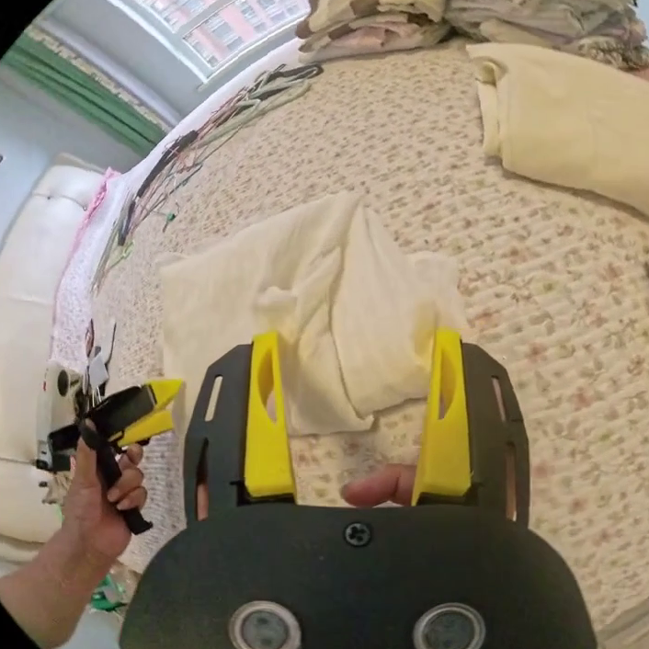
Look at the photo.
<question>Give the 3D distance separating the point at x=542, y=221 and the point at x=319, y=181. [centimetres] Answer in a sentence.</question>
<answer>The distance separating the point at x=542, y=221 and the point at x=319, y=181 is roughly 28.3 centimetres.</answer>
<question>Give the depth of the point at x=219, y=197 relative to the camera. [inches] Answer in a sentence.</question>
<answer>From the viewpoint of this photo, the point at x=219, y=197 is 19.1 inches away.</answer>
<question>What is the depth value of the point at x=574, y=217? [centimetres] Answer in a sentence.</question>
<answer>The point at x=574, y=217 has a depth from the camera of 15.2 centimetres.</answer>
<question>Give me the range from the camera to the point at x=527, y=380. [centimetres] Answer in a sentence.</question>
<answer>Relative to the camera, the point at x=527, y=380 sits at a depth of 15.1 centimetres.</answer>
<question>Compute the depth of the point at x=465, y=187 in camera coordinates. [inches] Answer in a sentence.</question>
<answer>Measured from the camera, the point at x=465, y=187 is 8.6 inches away.</answer>
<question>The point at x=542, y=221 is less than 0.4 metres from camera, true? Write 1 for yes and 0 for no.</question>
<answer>1</answer>
